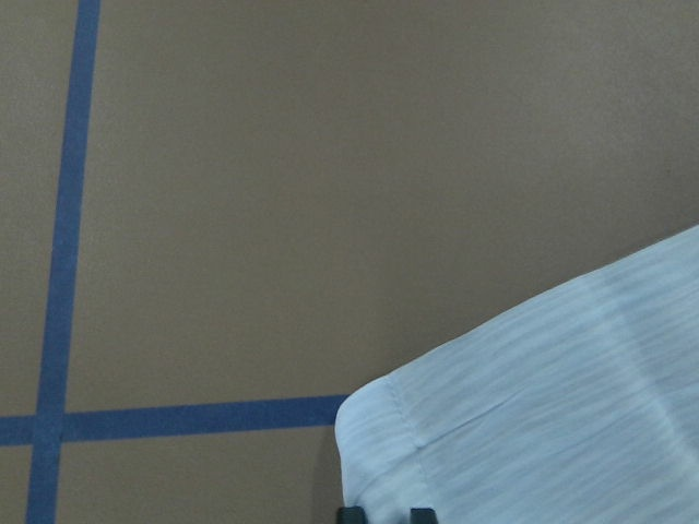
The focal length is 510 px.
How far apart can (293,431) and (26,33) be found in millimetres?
207

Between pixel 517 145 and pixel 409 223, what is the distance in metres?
0.06

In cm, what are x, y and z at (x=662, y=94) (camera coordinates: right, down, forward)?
(12.8, -7.0, 20.8)

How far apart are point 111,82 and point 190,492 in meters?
0.17

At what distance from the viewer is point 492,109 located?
0.21 m

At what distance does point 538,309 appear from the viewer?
18.2 cm

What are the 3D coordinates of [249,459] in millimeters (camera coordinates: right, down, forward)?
(-34, 66, 171)

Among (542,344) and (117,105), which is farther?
(117,105)

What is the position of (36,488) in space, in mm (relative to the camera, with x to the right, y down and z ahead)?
(-106, 75, 170)

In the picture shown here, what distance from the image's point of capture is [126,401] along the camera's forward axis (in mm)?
177

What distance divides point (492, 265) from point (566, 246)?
0.097 ft

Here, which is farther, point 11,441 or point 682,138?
point 682,138

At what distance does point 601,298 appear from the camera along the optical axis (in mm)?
183

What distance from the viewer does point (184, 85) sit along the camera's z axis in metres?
0.21

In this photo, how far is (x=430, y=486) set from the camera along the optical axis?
164 mm

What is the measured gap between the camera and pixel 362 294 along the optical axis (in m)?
0.19

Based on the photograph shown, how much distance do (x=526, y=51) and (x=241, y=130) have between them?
124mm

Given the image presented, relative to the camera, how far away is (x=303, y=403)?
0.18 m

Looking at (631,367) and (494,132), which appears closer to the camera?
(631,367)

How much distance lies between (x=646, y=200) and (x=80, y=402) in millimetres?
221

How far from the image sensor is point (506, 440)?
16.9 centimetres
